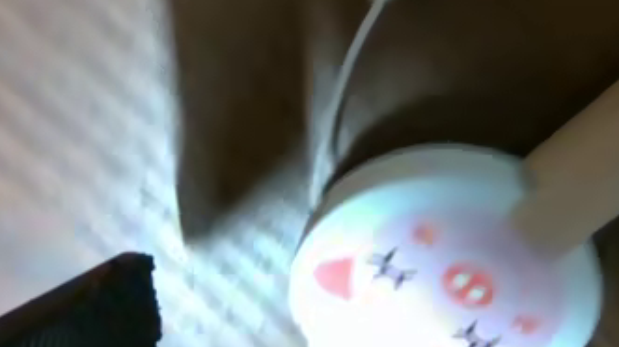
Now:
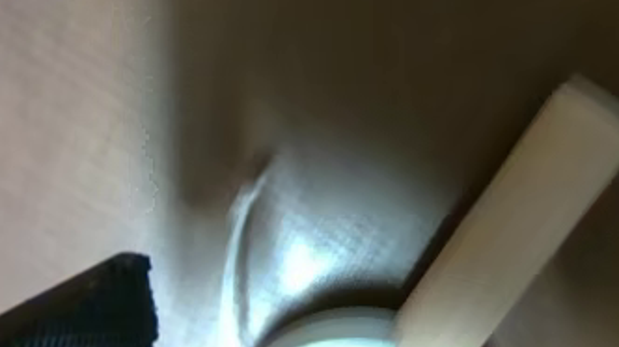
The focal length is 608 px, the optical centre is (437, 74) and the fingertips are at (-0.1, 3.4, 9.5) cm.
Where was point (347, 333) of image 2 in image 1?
[459, 171]
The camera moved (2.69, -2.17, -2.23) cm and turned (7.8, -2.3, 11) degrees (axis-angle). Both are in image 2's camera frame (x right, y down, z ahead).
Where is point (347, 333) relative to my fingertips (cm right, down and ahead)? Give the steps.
Match in image 1: (459, 171)
Lens distortion: small
Corrected for the turn = (459, 171) rotated by (-7.8, 2.3, -11) degrees = (511, 250)
Disparity in x = 511 - 347 = 164 px
Pixels from centre = 511 - 437 = 74 px
Depth = (focal length * move right - pixels from centre * move ahead) / disparity = (608 * 2.69 - 74 * (-2.23)) / 164 = (1635.52 - (-165.02)) / 164 = 1800.54 / 164 = 11.0 cm
Right of the camera = (x - centre x) * depth / focal length = (347 - 437) * 11.0 / 608 = -1.6 cm
Down from the camera = (y - centre y) * depth / focal length = (333 - 74) * 11.0 / 608 = 4.7 cm
Offset = (right, down, depth) - fingertips = (-1.6, 4.7, 11.0) - (-0.1, 3.4, 9.5) = (-1.5, 1.3, 1.5) cm
Is that point where the fingertips would close? no
